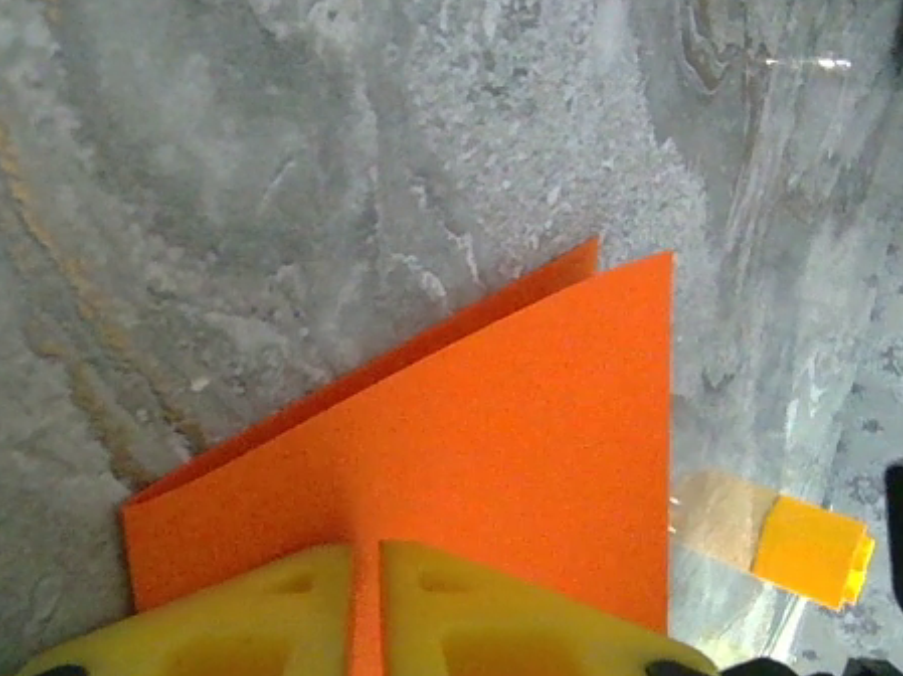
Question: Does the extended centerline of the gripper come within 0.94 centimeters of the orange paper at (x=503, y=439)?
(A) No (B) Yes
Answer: A

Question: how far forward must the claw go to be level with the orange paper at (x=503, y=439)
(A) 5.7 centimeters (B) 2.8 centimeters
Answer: B

